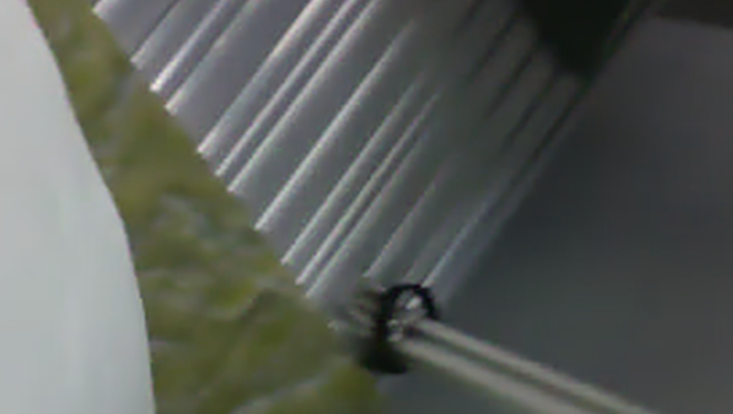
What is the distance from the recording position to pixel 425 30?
2.802 ft

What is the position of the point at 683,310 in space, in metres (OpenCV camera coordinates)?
(0.268, 0.090, 1.085)

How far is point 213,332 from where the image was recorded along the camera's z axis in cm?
76.9

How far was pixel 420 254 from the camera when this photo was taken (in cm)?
91.8

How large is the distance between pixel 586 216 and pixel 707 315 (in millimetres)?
146

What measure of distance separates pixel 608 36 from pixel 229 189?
0.41 meters

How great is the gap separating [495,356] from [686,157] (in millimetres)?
417

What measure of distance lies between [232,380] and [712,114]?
24.05 inches

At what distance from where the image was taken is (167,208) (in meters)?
0.71

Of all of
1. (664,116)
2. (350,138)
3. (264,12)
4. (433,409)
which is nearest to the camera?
(264,12)

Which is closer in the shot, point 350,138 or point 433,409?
point 350,138

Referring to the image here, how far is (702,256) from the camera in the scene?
43.81 inches

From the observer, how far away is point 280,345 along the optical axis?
2.703 feet

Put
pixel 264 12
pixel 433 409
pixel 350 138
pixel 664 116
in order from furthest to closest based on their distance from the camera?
pixel 664 116, pixel 433 409, pixel 350 138, pixel 264 12

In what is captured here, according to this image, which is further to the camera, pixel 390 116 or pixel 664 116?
pixel 664 116

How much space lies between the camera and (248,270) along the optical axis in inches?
30.71

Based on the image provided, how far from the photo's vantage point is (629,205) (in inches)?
45.74

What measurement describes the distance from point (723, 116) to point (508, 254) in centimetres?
25.3

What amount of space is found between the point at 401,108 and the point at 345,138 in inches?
2.21

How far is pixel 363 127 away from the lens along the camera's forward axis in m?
0.83

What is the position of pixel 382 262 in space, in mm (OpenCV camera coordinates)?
(12, 40, 887)

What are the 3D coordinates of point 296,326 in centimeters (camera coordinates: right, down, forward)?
(-4.7, 8.2, 83.1)

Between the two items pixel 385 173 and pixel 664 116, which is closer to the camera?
pixel 385 173
